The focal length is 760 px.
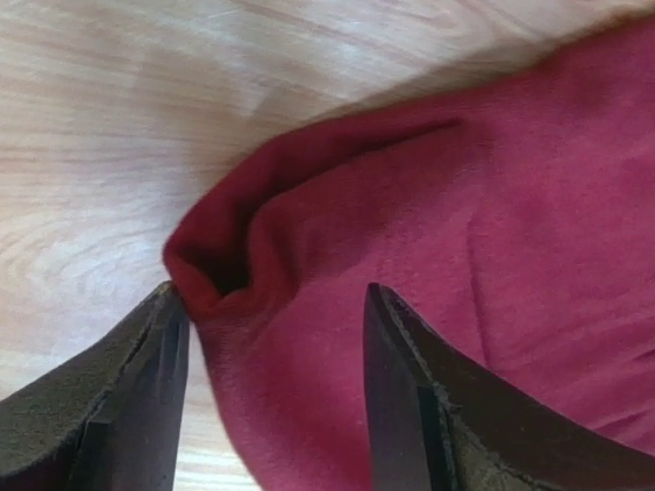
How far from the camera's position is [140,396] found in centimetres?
9.2

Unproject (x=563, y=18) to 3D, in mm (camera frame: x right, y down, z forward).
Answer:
(48, -46, 153)

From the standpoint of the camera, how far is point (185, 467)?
0.25 meters

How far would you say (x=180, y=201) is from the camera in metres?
0.17

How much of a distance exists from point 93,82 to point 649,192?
0.449ft

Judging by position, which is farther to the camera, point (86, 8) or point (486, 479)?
point (86, 8)

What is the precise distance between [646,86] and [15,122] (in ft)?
0.43

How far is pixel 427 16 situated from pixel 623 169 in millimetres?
68

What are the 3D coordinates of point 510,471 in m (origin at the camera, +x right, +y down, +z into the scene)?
(0.015, 0.019, 0.064)

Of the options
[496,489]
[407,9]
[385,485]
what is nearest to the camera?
[496,489]

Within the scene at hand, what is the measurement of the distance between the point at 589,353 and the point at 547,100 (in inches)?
4.18

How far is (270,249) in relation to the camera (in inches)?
6.38

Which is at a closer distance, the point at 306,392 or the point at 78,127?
the point at 78,127

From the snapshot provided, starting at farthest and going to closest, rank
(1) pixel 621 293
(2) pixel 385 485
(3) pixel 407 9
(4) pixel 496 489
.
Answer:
(1) pixel 621 293
(3) pixel 407 9
(2) pixel 385 485
(4) pixel 496 489

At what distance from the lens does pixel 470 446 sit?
7.5 centimetres

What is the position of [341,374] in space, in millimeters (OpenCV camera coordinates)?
(3, 31, 187)

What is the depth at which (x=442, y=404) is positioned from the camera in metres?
0.09

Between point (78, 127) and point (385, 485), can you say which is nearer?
point (385, 485)

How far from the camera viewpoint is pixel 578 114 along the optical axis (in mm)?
163

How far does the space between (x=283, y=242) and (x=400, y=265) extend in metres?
0.03

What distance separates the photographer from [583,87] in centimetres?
16.0

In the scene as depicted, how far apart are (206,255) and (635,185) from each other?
0.11 m

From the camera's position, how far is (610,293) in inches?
8.71
